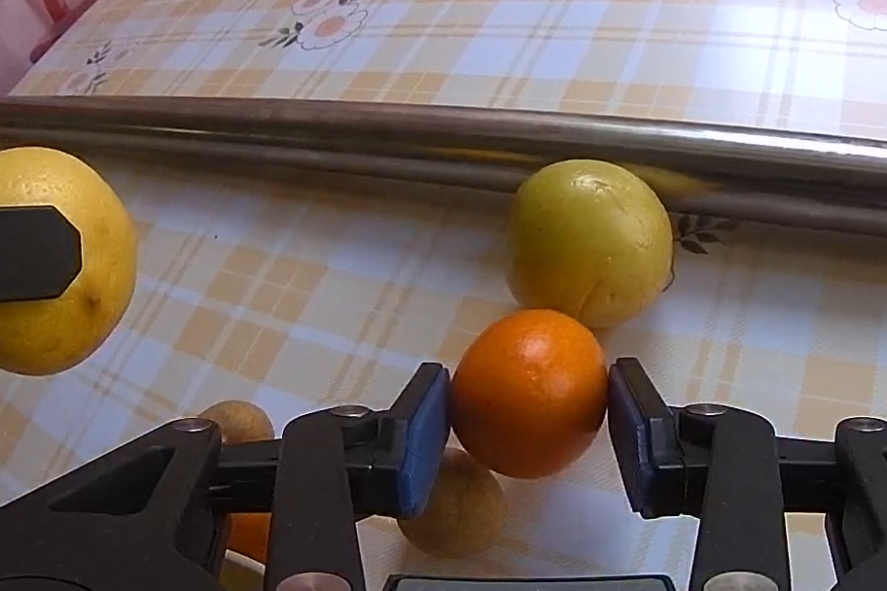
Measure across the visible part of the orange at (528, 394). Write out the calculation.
Real span ≈ 3.2 cm
Opposite edges: (528, 310), (528, 477)
Span in the image = 477 - 310 = 167 px
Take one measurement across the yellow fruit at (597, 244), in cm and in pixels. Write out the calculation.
Real span ≈ 4.2 cm
Opposite edges: (509, 237), (671, 251)
Span in the image = sqrt((671 - 509)^2 + (251 - 237)^2) = 163 px
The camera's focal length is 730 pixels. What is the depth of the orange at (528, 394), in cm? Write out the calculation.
Depth = focal length * real span / span in the image = 730 * 3.2 / 167 = 14.0 cm
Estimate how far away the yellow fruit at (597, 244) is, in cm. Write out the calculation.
Depth = focal length * real span / span in the image = 730 * 4.2 / 163 = 18.8 cm
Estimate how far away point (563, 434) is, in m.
0.130
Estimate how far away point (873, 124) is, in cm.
22.8
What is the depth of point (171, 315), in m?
0.255
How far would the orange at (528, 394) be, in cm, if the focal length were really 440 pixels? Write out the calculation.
Depth = focal length * real span / span in the image = 440 * 3.2 / 167 = 8.4 cm
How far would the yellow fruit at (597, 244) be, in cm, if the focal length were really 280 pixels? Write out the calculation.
Depth = focal length * real span / span in the image = 280 * 4.2 / 163 = 7.2 cm
